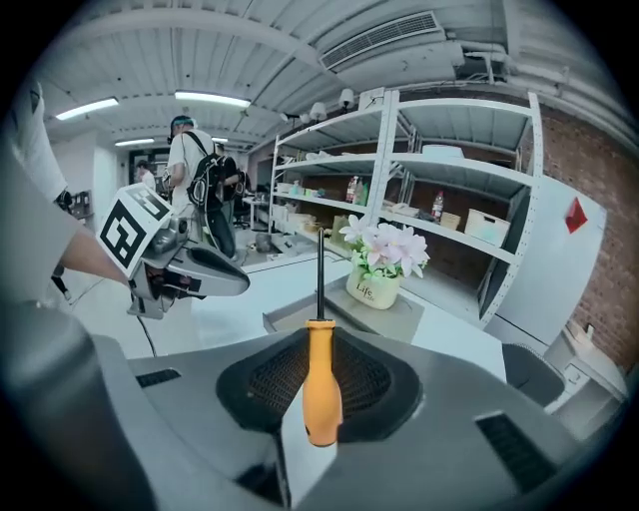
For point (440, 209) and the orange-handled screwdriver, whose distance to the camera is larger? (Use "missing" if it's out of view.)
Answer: point (440, 209)
